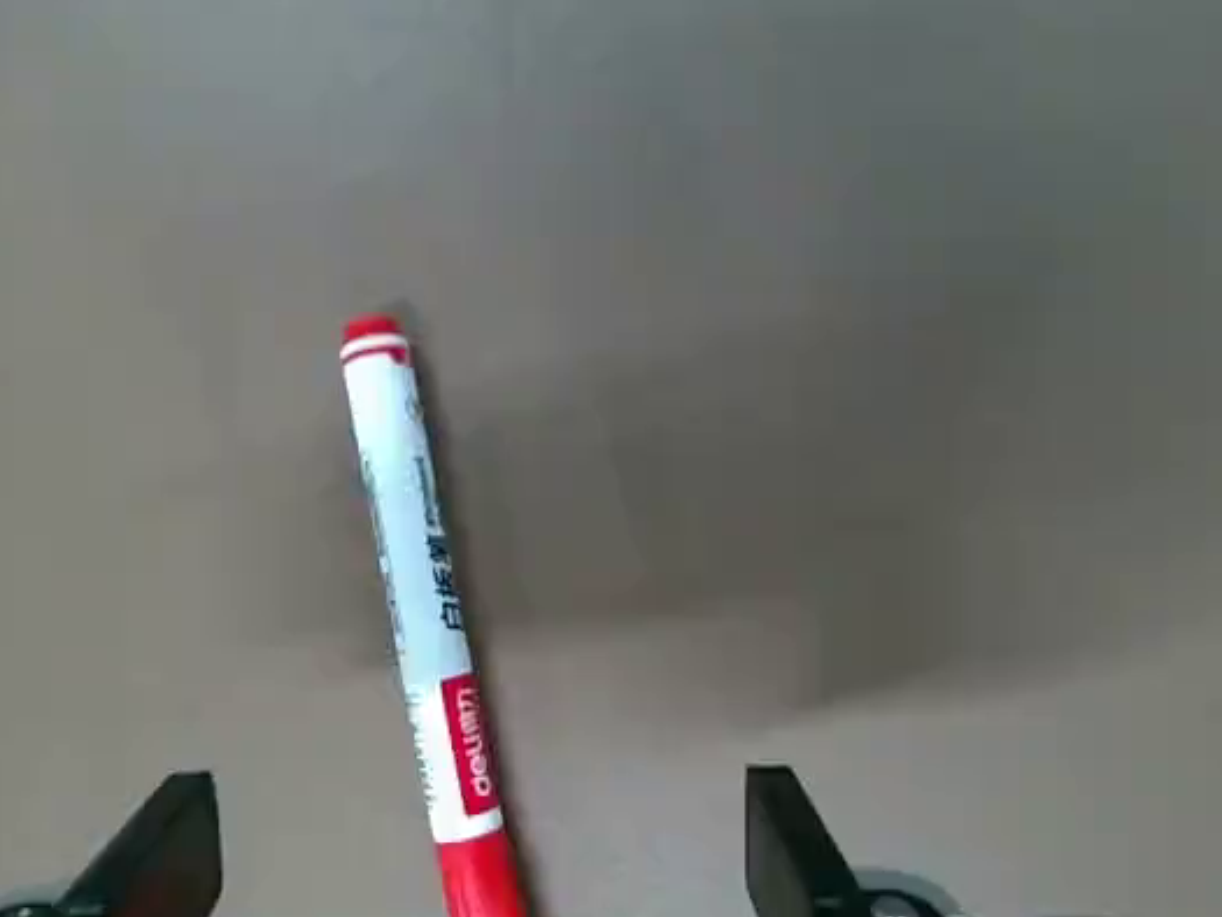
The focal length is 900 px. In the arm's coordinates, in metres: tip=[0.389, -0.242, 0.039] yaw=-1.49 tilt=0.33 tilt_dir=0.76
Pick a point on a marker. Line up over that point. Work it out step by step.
Marker: pixel (424, 648)
Going straight down, the gripper lands at: (536, 744)
Error right in the image ≈ -0.021 m
Error up in the image ≈ 0.021 m
Image right, in the arm's axes = (cos(yaw), sin(yaw)) = (cos(-1.49), sin(-1.49)) = (0.081, -0.997)
Image up, in the arm's axes = (-sin(yaw), cos(yaw)) = (0.997, 0.081)
Move = error right × image right + error up × image up = -0.021 × (0.081, -0.997) + 0.021 × (0.997, 0.081) = (0.019, 0.023) m
Goal = tip + move = (0.389, -0.242) + (0.019, 0.023) = (0.408, -0.219) m
Distance to move = √(0.019² + 0.023²) = 0.030 m
Lined up to begin with (within 0.02 m)? 0.030 ≥ 0.02, so no
